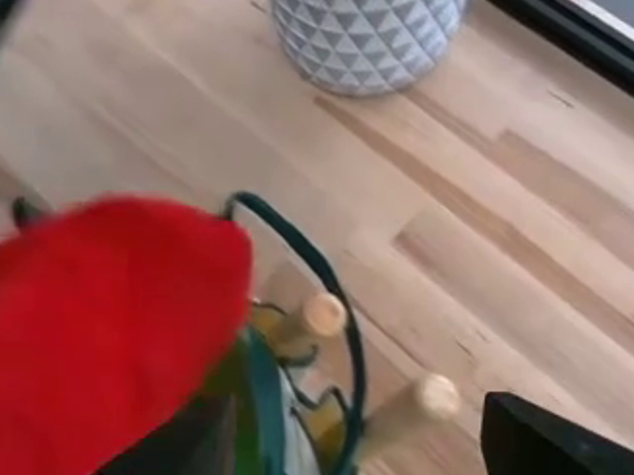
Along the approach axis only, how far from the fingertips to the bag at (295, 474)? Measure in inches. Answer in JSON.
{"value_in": 4.3}
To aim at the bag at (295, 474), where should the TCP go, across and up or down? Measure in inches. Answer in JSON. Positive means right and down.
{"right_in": -0.7, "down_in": 3.6}
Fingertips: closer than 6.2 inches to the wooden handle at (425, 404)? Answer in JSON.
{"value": true}
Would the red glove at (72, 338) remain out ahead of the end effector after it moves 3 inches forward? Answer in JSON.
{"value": false}
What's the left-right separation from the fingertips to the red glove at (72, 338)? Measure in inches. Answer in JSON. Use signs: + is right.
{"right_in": -2.8}
